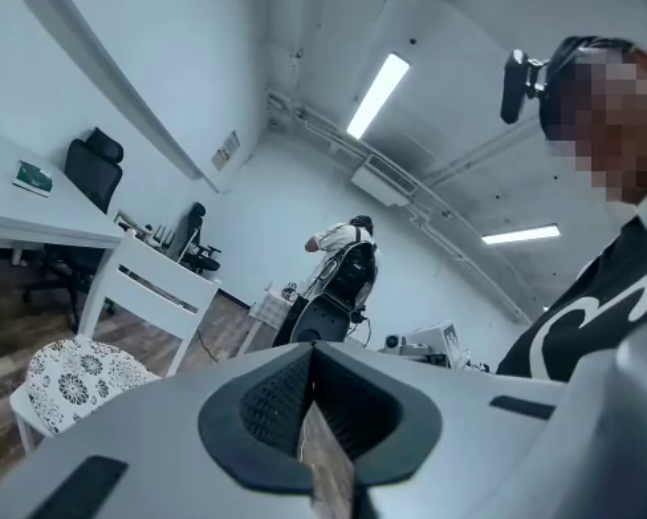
How far is point column 249, row 390 from where the picture was taken? Answer: Looking through the camera, point column 249, row 390 is about 0.06 m away.
So how far is point column 320, row 157 from point column 237, row 177? Answer: The Euclidean distance from point column 320, row 157 to point column 237, row 177 measures 1.43 m.
how far away is point column 320, row 157 from the camera in this shot Answer: Measured from the camera, point column 320, row 157 is 3.19 m away.
Where along the depth axis is point column 283, row 178, counting from the camera? Answer: Point column 283, row 178 appears at a camera distance of 3.09 m.
How far from the camera would you say point column 235, row 272 is? Answer: The camera sees point column 235, row 272 at a depth of 2.94 m.
